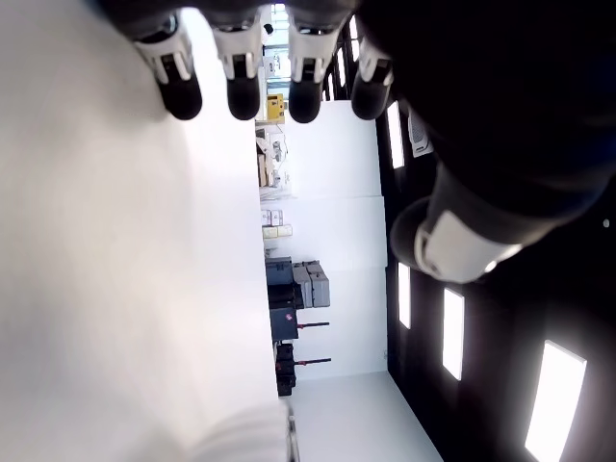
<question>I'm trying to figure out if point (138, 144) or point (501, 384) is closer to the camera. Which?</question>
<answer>Point (138, 144).</answer>
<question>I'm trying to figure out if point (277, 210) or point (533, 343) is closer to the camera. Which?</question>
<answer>Point (533, 343).</answer>
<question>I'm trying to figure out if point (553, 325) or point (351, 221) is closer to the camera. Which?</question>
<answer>Point (553, 325).</answer>
